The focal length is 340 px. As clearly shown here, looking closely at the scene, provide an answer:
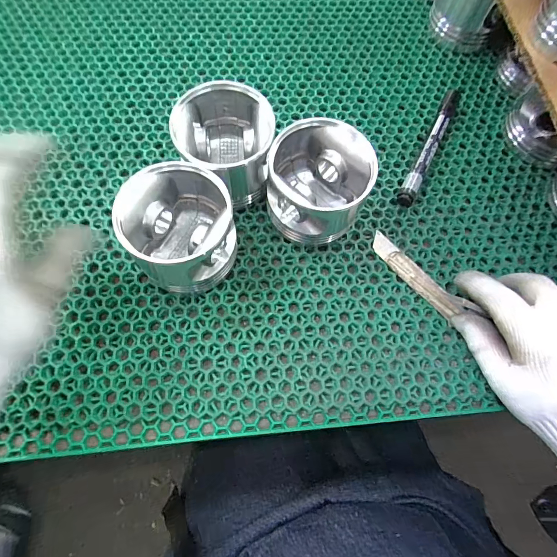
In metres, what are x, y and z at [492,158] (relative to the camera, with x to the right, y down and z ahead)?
(0.213, -0.120, 0.344)

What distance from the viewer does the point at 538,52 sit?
292 millimetres

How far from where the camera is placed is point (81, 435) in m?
0.252

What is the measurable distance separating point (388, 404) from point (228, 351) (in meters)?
0.132

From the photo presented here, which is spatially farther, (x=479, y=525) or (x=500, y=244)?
(x=479, y=525)

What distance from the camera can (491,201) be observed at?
0.330 metres

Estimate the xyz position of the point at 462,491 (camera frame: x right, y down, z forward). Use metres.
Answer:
(0.209, 0.241, 0.391)

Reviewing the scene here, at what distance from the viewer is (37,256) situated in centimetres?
18.9

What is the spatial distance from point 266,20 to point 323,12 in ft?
0.225

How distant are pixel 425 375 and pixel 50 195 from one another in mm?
359

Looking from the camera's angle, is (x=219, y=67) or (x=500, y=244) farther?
(x=219, y=67)

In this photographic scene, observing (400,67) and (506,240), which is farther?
(400,67)

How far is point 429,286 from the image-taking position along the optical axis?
0.297 metres

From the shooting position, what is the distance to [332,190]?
311 mm

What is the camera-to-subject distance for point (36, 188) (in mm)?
312

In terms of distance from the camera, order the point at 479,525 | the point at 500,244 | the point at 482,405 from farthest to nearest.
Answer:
the point at 479,525 → the point at 500,244 → the point at 482,405

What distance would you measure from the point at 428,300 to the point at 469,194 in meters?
0.120

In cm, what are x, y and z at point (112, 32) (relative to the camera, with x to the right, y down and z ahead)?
(-18.2, -27.0, 37.8)

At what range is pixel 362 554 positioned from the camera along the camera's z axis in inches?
11.18

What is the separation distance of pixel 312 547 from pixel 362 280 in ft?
0.760

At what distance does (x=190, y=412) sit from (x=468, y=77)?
43.9cm

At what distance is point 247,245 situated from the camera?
11.97 inches

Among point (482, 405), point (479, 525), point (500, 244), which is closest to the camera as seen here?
point (482, 405)
